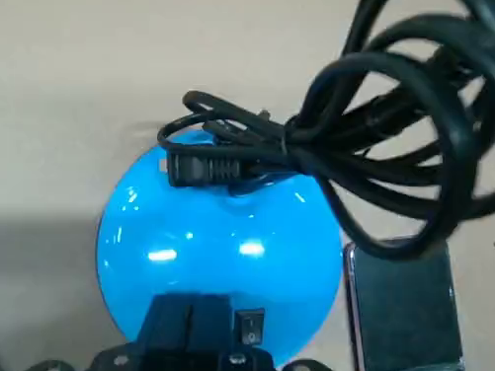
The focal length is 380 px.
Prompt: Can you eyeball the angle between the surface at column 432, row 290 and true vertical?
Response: About 88 deg.

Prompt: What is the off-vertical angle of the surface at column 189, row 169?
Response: About 43 deg.

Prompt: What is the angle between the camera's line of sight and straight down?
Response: About 21 deg.

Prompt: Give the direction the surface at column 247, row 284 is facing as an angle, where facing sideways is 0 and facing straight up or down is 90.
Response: About 87 deg.

